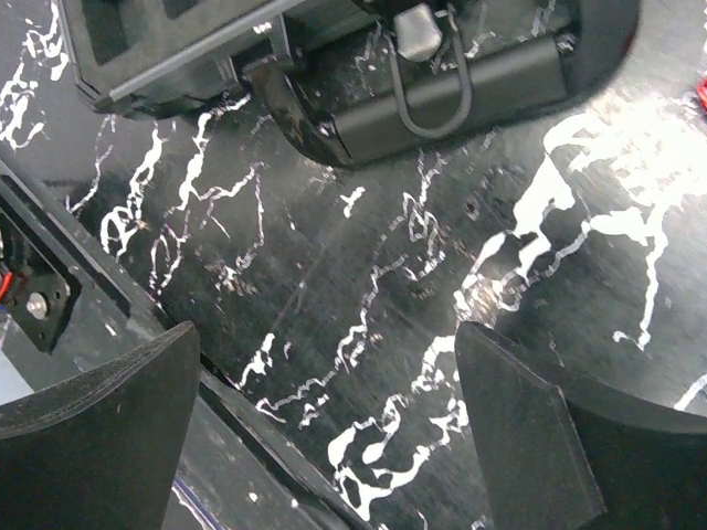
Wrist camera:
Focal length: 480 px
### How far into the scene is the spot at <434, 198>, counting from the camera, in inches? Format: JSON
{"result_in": 8.4}

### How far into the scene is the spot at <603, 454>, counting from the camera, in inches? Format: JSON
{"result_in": 2.8}

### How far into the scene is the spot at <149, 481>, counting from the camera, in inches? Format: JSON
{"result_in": 4.1}

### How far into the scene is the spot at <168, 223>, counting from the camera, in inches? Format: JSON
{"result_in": 11.2}

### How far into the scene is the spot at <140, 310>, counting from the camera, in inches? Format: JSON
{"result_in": 11.8}

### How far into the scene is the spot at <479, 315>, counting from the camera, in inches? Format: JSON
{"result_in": 8.3}

